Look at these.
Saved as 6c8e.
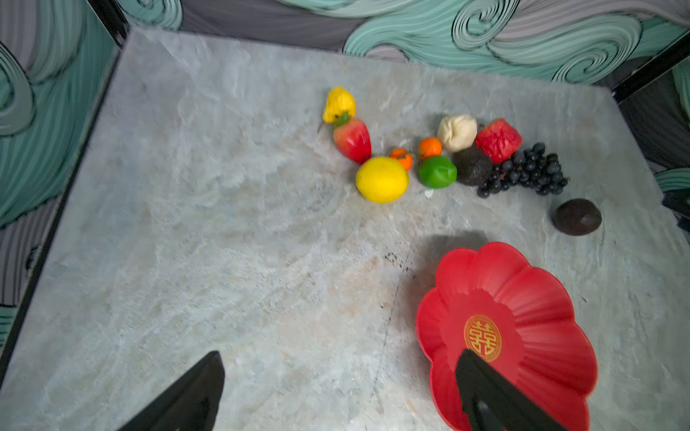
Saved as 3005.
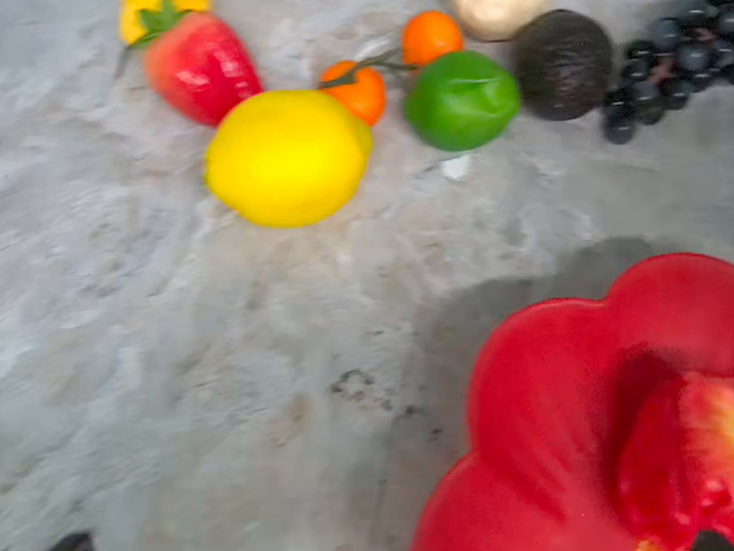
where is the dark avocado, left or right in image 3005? Right
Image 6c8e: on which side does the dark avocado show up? Right
